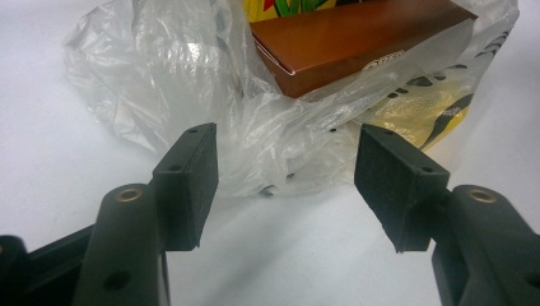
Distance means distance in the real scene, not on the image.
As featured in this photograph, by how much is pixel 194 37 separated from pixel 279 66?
0.049 m

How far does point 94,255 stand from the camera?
0.052 m

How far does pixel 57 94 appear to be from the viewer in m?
0.181

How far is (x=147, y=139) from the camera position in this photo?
159 millimetres

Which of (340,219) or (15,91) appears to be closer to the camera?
(340,219)

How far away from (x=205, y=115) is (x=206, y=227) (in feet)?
0.194

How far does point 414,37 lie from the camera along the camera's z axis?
181 mm

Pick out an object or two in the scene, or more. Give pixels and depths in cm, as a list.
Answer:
- bag [191,70]: 15.1 cm

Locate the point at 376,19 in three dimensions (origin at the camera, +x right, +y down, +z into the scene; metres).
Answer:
(0.072, -0.090, 0.186)

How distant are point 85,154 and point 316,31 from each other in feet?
0.503

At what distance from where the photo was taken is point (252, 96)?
0.480 ft

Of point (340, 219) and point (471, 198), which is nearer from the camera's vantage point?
point (471, 198)

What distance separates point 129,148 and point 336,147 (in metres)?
0.120

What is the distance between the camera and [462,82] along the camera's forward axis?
0.160m

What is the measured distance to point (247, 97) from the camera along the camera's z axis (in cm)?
14.7

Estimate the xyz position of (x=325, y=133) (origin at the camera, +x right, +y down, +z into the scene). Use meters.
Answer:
(0.029, -0.010, 0.144)

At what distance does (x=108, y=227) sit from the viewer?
0.060 meters
